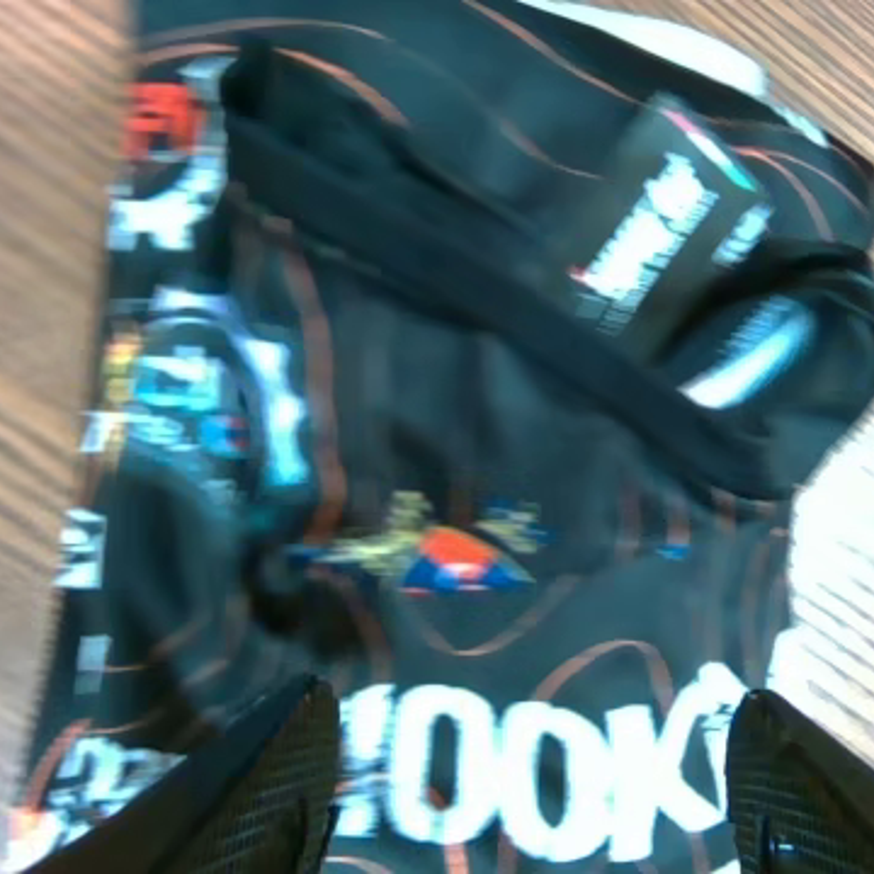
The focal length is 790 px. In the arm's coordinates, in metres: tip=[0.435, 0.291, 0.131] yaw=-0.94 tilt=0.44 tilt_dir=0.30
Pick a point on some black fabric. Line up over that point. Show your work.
Black fabric: pixel (430, 508)
Where the gripper would land: (486, 595)
Gap right in the picture ≈ -0.011 m
Gap up in the picture ≈ 0.017 m
Picture right, in the arm's axes = (cos(yaw), sin(yaw)) = (cos(-0.94), sin(-0.94)) = (0.590, -0.808)
Picture up, in the arm's axes = (-sin(yaw), cos(yaw)) = (0.808, 0.590)
Move = gap right × picture right + gap up × picture up = -0.011 × (0.590, -0.808) + 0.017 × (0.808, 0.590) = (0.007, 0.019) m
New position = tip + move = (0.435, 0.291) + (0.007, 0.019) = (0.442, 0.310) m
Length of the move = √(0.007² + 0.019²) = 0.02025 m
Lined up before moving (within 0.02 m)? 0.02025 ≥ 0.02, so no
